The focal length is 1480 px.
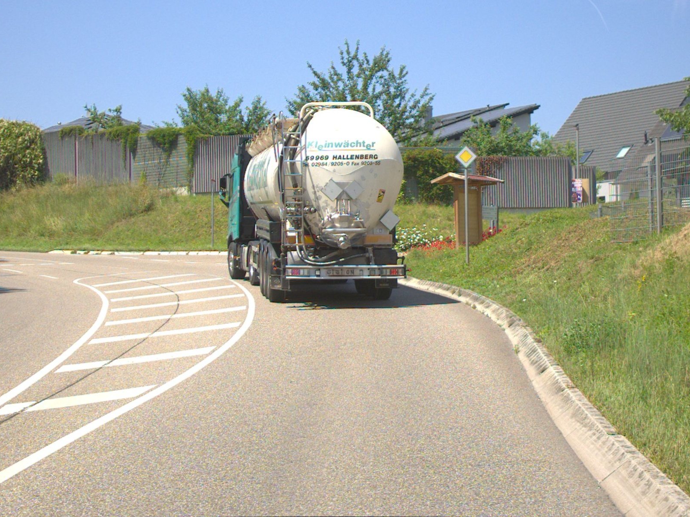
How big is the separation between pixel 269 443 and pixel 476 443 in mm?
1563

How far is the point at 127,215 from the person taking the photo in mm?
76063

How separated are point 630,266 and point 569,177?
52990 mm

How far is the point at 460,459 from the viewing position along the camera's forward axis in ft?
33.9

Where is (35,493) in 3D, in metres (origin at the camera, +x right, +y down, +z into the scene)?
(-1.84, 1.39, 8.78)

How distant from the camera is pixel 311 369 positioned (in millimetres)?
16921

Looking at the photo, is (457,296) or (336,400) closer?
(336,400)

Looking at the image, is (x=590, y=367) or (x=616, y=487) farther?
(x=590, y=367)

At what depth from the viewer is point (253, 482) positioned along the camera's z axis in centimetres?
927

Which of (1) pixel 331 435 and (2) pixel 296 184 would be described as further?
(2) pixel 296 184

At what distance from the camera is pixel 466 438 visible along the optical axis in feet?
37.6

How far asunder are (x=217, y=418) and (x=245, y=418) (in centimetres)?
24

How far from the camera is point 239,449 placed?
1067 centimetres

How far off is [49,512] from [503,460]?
3.38 metres

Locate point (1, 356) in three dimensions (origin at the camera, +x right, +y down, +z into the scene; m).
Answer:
(-4.35, 1.23, 18.65)

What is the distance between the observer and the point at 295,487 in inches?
361

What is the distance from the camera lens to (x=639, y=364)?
13.0m

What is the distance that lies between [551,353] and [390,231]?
36.3 feet

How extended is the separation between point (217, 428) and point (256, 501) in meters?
3.20

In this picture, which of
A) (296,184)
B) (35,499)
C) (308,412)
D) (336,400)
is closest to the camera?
(35,499)

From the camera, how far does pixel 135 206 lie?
250ft

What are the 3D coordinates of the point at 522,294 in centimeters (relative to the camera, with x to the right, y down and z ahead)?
(328, 67, 2728)

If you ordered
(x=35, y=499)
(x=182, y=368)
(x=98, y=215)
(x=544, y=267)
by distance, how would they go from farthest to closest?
(x=98, y=215), (x=544, y=267), (x=182, y=368), (x=35, y=499)
